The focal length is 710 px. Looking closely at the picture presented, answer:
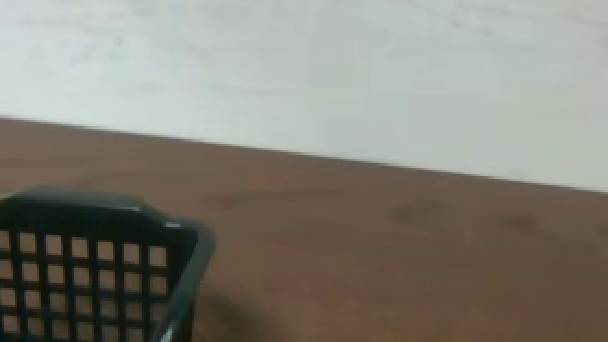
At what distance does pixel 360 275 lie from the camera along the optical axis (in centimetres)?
46.2

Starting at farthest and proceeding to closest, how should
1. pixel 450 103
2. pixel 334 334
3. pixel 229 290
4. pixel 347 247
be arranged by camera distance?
1. pixel 450 103
2. pixel 347 247
3. pixel 229 290
4. pixel 334 334

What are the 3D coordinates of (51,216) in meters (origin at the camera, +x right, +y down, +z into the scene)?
(-0.113, 0.022, 0.339)

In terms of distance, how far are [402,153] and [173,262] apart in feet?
1.074

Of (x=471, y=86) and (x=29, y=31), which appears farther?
(x=29, y=31)

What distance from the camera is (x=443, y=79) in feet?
1.917

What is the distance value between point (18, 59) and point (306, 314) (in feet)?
1.200

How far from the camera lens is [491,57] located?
22.50 inches

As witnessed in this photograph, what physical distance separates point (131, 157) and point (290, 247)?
0.617ft

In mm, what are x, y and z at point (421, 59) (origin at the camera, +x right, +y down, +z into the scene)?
(97, -90, 581)

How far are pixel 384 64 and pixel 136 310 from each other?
0.312 meters

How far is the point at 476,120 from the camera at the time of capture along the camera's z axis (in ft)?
1.956

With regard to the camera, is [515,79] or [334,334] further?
[515,79]

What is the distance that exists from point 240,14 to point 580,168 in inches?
12.36

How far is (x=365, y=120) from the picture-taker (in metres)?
0.611

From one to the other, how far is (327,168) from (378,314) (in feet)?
0.691

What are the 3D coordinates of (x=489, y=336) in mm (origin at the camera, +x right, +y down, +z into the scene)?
(111, 99, 405)

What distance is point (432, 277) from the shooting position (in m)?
0.462

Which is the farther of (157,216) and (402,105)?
(402,105)

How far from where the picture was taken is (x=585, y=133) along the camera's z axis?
586 millimetres

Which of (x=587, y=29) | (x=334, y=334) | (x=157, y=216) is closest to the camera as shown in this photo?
(x=157, y=216)

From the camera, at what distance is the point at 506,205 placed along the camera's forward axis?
1.870 ft

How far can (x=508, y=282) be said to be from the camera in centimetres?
46.3
